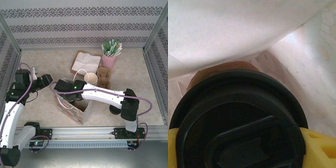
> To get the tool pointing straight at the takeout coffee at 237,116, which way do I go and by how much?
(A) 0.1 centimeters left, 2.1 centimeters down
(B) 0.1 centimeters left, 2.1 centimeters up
B
